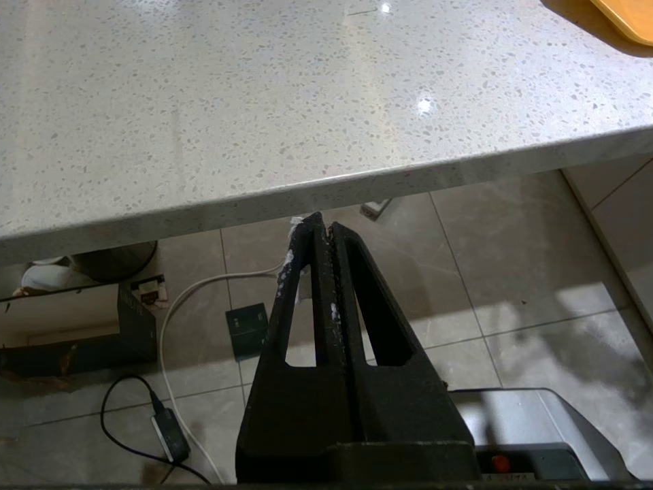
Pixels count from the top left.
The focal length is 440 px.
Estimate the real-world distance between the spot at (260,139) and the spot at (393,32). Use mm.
roughly 143 mm
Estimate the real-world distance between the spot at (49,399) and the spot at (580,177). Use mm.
roughly 1412 mm
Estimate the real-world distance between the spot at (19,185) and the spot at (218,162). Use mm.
roughly 130 mm
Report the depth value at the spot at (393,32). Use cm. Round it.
Roughly 35 cm from the viewpoint.
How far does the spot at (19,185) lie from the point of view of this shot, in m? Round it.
The spot at (19,185) sits about 0.27 m away.
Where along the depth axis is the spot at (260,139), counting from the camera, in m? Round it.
0.29 m, roughly.
